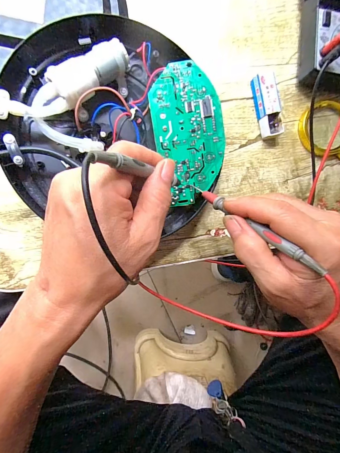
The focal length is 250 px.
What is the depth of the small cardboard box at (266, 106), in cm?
30.7
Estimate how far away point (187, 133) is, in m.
0.26
